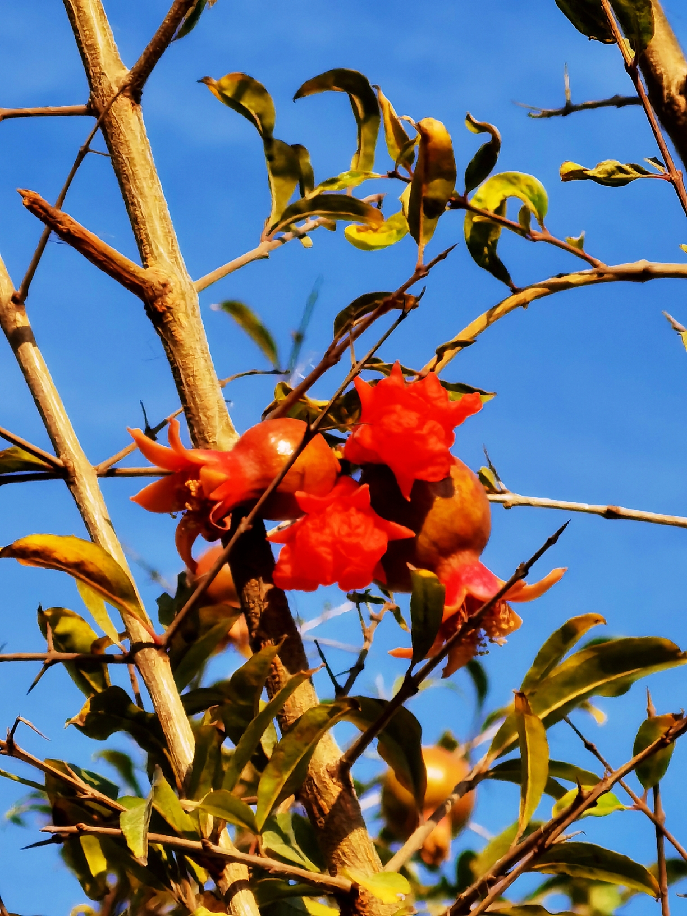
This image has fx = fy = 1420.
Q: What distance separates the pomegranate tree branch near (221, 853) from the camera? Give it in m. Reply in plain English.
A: The distance between the lens and the pomegranate tree branch near (221, 853) is 0.420 metres.
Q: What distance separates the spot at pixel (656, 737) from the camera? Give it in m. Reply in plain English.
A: The distance between the lens and the spot at pixel (656, 737) is 0.438 metres.
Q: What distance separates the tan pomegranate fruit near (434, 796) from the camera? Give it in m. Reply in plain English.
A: The distance between the lens and the tan pomegranate fruit near (434, 796) is 0.617 metres.
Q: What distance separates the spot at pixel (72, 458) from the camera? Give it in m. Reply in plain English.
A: The distance between the lens and the spot at pixel (72, 458) is 0.496 metres.
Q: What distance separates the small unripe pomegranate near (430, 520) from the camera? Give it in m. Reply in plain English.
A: The distance between the lens and the small unripe pomegranate near (430, 520) is 0.480 metres.
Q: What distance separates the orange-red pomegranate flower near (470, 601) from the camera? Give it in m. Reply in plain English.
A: The distance between the lens and the orange-red pomegranate flower near (470, 601) is 0.482 metres.
